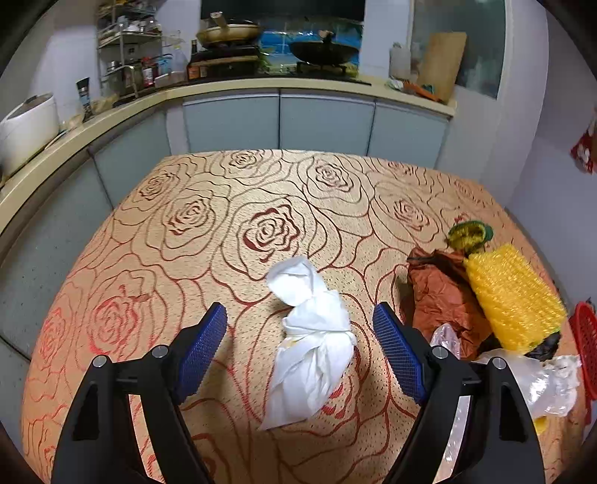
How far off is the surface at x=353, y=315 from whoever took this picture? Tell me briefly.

Roughly 16.4 centimetres.

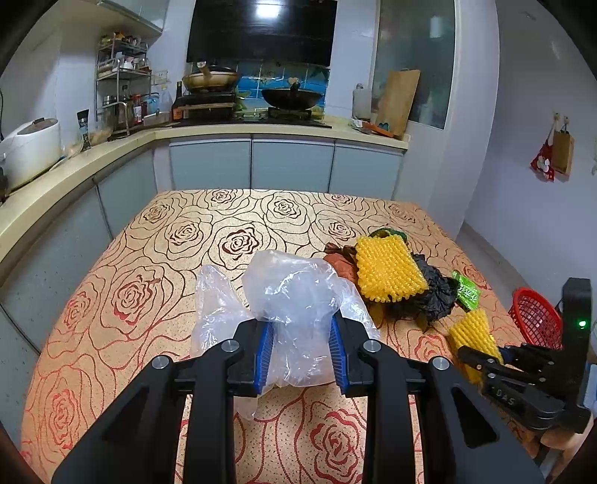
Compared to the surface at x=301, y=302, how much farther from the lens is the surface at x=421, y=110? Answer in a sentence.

The surface at x=421, y=110 sits 74.7 centimetres further back.

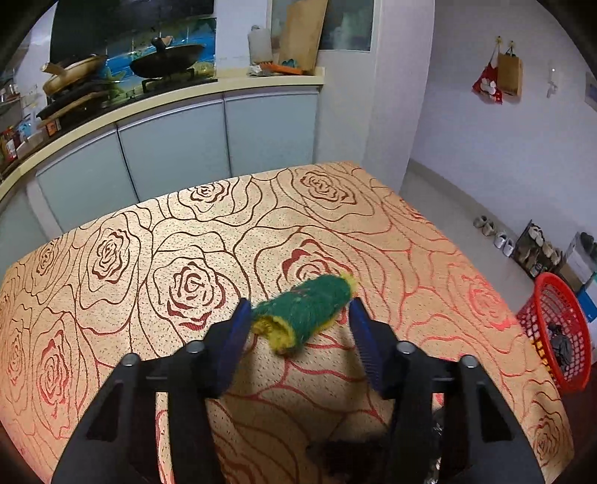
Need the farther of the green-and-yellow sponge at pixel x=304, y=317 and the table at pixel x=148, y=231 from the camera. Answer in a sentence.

That's the table.

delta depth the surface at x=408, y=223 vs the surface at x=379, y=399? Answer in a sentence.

The surface at x=408, y=223 is farther by 12.1 centimetres.

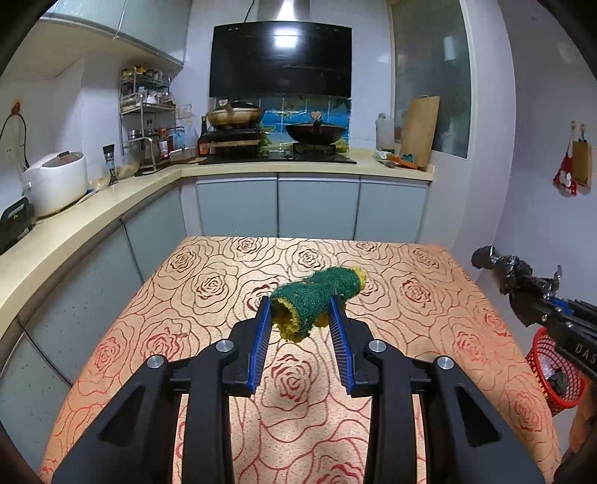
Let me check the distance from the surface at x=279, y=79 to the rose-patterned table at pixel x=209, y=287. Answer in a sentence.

It comes to 127.3 centimetres.

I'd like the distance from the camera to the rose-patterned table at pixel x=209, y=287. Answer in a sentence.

The rose-patterned table at pixel x=209, y=287 sits about 36.7 centimetres away.

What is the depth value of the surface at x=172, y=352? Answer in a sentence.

The surface at x=172, y=352 sits about 24.3 centimetres away.

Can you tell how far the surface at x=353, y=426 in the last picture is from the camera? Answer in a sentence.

I'd say 17.5 centimetres.

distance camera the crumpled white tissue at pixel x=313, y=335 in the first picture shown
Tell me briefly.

Around 12.0 centimetres.

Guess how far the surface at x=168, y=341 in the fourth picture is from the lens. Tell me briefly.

Somewhere near 25.8 centimetres.

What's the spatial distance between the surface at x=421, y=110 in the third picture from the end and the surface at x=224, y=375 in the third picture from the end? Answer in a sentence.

That's roughly 122.0 centimetres.

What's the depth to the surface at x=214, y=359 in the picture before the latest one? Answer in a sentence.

The surface at x=214, y=359 in the picture before the latest one sits about 7.3 centimetres away.

